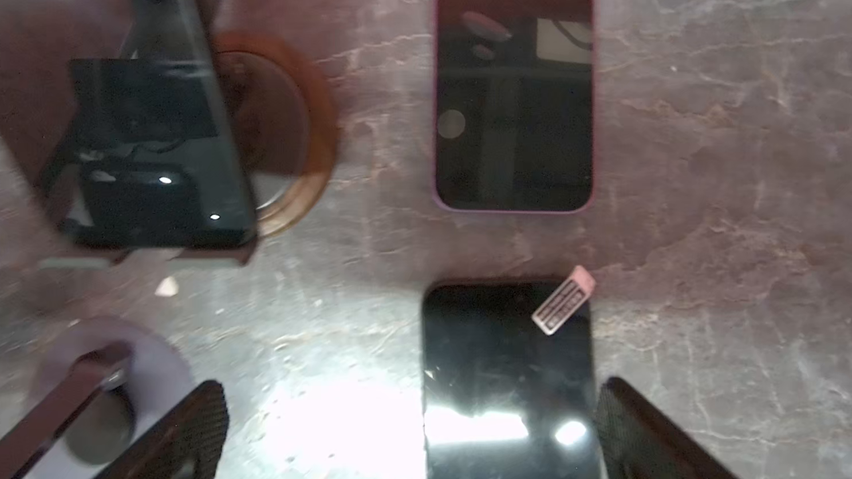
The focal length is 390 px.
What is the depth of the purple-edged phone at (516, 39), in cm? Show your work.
Real size ≈ 6.8 cm
Edge pixels: (436, 38), (592, 40)
Size in pixels = √((592 − 436)² + (40 − 38)²) = 156 px
Distance = focal length × real size / size in pixels = 390 × 6.8 / 156 = 17.0 cm
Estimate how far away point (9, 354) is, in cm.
18.6
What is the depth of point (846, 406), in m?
0.16
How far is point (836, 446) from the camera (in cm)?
16.0
